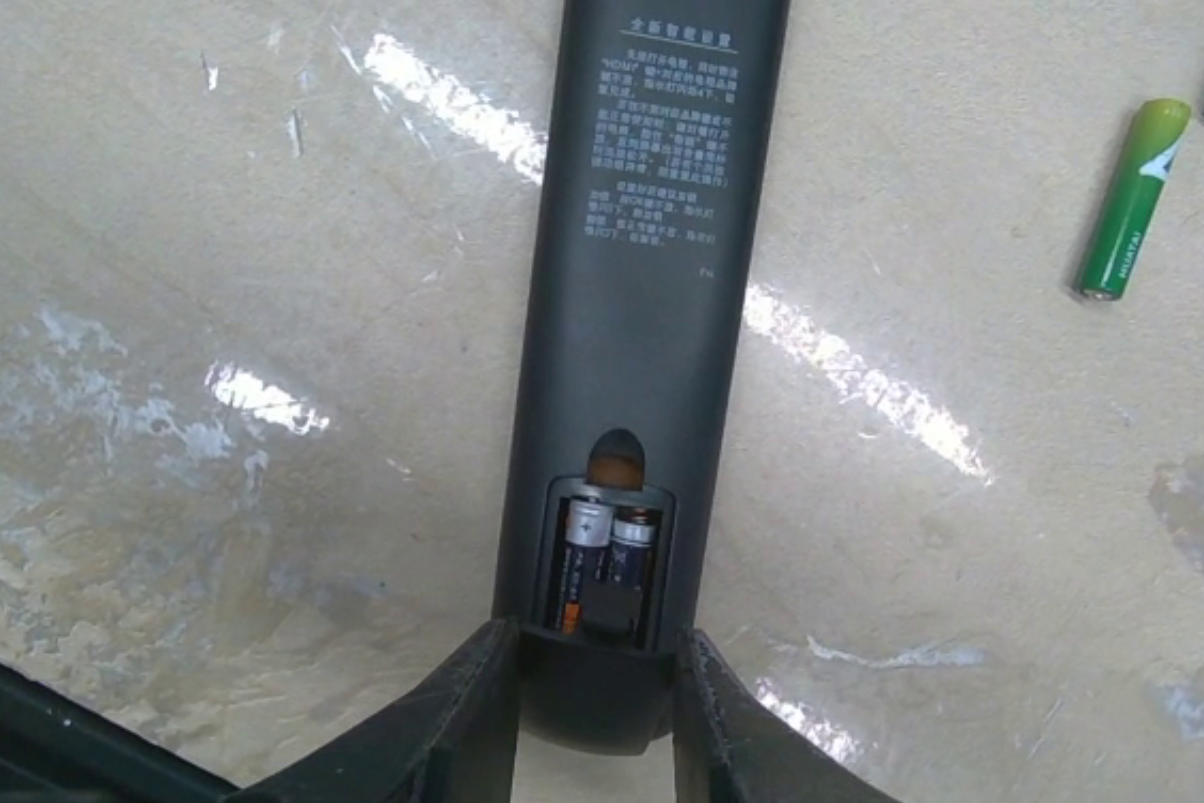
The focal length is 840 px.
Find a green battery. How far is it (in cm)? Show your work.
Pixel: (1160, 124)
Edges: (1095, 297), (1168, 99)
Size in pixels = sqrt((1168 - 1095)^2 + (297 - 99)^2) = 211 px
Real size ≈ 4.4 cm
Depth = focal length * real size / size in pixels = 840 * 4.4 / 211 = 17.5 cm
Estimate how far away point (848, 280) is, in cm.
19.2
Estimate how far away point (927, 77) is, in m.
0.186
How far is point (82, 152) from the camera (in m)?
0.179
